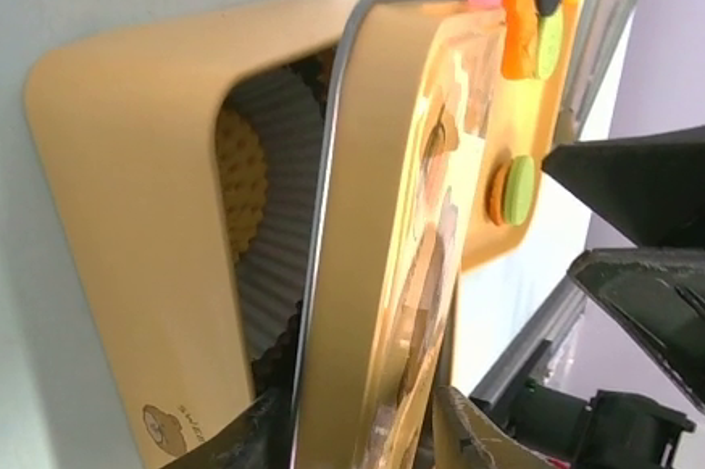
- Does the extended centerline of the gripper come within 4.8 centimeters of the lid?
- Nope.
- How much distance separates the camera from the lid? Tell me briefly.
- The distance between the lens and the lid is 9.9 centimeters.
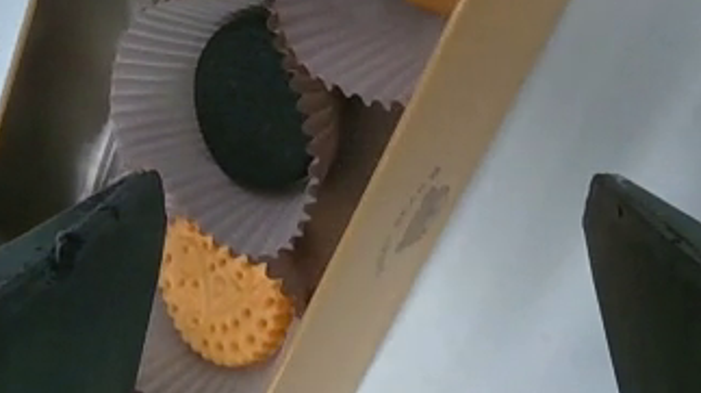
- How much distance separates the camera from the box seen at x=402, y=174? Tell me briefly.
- The distance between the lens and the box seen at x=402, y=174 is 17.3 centimeters.
